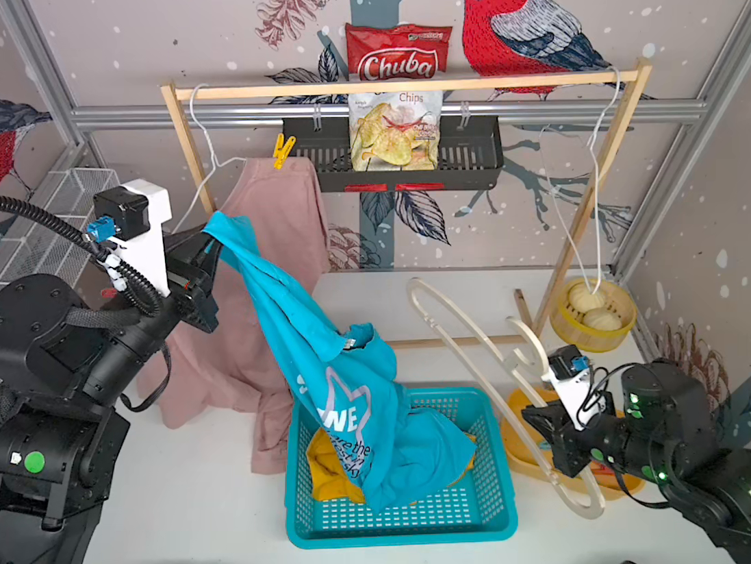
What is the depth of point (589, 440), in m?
0.569
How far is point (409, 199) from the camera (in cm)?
115.3
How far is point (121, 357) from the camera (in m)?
0.413
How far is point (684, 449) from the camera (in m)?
0.474
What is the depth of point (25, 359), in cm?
32.0
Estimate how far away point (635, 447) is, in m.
0.528
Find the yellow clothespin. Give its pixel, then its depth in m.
(283, 148), 0.782 m
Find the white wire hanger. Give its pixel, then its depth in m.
(545, 128), 1.021 m
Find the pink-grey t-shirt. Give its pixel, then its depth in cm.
(240, 371), 91.1 cm
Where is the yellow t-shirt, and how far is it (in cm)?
(332, 480), 85.7 cm
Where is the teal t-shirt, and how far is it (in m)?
(351, 392), 0.698 m
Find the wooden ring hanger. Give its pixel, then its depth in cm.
(527, 359), 60.9 cm
